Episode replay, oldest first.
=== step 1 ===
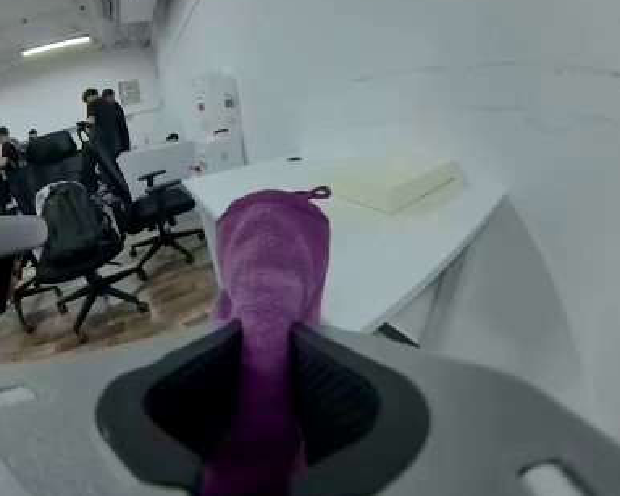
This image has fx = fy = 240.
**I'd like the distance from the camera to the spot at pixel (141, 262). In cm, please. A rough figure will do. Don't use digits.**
one hundred sixty-one centimetres

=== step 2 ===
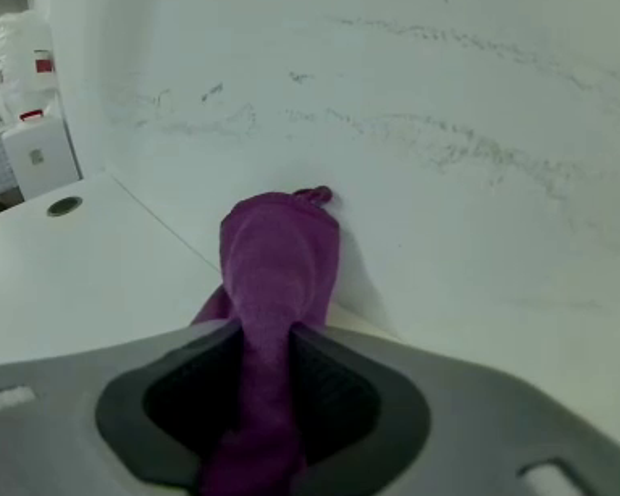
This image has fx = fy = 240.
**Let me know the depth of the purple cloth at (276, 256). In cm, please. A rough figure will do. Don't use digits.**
eleven centimetres

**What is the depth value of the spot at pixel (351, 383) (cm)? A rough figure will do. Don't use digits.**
seven centimetres

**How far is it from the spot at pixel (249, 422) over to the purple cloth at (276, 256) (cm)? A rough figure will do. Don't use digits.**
eight centimetres

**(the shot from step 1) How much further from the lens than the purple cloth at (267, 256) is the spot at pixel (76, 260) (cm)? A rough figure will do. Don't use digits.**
seventy-nine centimetres

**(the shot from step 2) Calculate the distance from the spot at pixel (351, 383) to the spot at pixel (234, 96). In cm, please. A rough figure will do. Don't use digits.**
fifteen centimetres

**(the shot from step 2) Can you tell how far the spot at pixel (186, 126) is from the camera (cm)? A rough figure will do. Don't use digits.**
sixteen centimetres

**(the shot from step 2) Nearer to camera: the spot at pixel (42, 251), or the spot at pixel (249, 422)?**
the spot at pixel (249, 422)

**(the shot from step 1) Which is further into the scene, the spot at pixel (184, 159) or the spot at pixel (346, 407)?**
the spot at pixel (184, 159)

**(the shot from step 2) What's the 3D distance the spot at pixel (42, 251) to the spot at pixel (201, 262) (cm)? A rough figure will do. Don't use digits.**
twenty-four centimetres

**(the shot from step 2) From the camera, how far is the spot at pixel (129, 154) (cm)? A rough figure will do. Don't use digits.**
twenty-six centimetres

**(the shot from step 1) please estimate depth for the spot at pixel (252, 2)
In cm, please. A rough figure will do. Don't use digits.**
ninety-four centimetres

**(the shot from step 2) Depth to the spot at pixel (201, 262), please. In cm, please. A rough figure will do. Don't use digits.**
twenty-five centimetres

